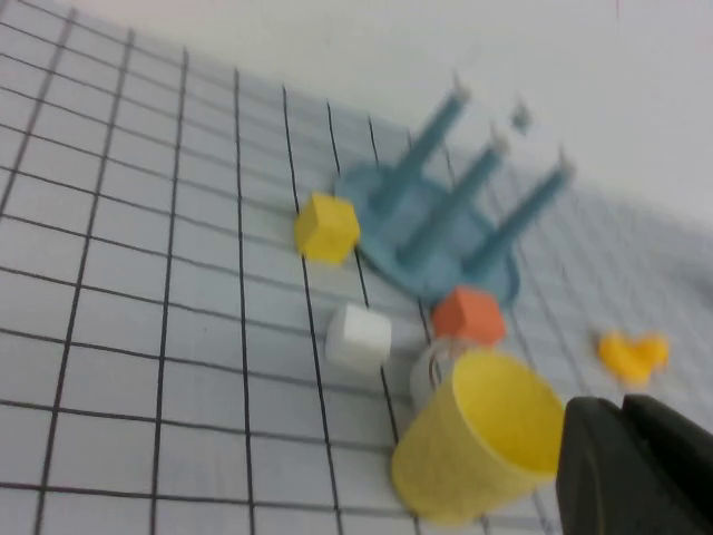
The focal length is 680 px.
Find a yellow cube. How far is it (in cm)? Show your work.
Location: (328, 223)
Endpoints: (321, 260), (332, 196)
Size in the image = sqrt((332 - 321)^2 + (260 - 196)^2) = 65 px
True size ≈ 4.8 cm
Depth = focal length * true size / size in the image = 680 * 4.8 / 65 = 50.2 cm
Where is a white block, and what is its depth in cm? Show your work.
Location: (358, 346)
Endpoints: (328, 327), (389, 350)
Size in the image = sqrt((389 - 328)^2 + (350 - 327)^2) = 65 px
True size ≈ 4.4 cm
Depth = focal length * true size / size in the image = 680 * 4.4 / 65 = 46.0 cm
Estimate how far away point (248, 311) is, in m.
0.43
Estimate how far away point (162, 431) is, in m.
0.34
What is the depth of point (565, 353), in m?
0.58
